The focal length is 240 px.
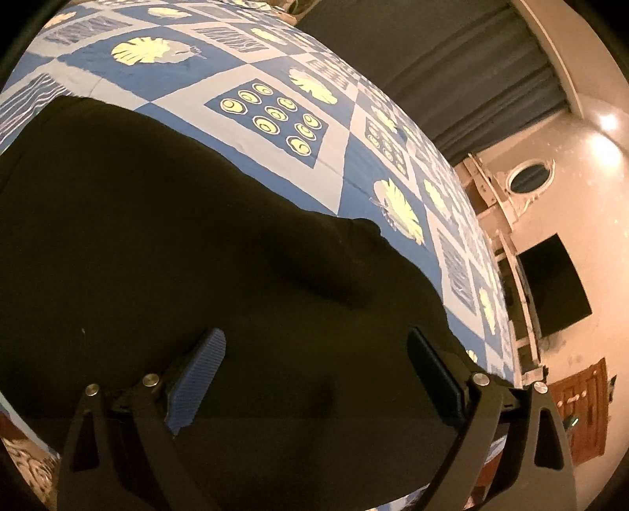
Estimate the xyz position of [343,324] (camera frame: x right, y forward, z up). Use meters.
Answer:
(0.019, 0.163, -0.043)

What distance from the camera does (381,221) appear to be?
11.93 inches

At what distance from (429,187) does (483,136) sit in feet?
9.533

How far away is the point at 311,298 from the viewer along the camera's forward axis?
0.159m

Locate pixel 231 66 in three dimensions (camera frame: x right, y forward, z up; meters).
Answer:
(-0.131, 0.266, 0.309)

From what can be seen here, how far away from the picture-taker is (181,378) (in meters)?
0.067

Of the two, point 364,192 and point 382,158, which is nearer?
point 364,192

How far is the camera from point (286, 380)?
4.88 inches

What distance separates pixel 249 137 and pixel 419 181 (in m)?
0.489

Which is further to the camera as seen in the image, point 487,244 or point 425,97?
point 425,97

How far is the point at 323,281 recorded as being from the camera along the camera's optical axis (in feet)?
0.535

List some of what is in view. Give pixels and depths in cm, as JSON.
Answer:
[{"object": "blue patterned bedspread", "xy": [275, 79], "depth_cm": 32.7}, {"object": "dark pants", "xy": [165, 252], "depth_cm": 11.1}]

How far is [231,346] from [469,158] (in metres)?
3.403

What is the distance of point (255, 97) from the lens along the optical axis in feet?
0.851

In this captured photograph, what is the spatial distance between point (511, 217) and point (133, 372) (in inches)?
116.43

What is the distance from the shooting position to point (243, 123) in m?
0.217

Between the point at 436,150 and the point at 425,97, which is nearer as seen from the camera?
the point at 436,150

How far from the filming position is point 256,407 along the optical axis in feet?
0.351
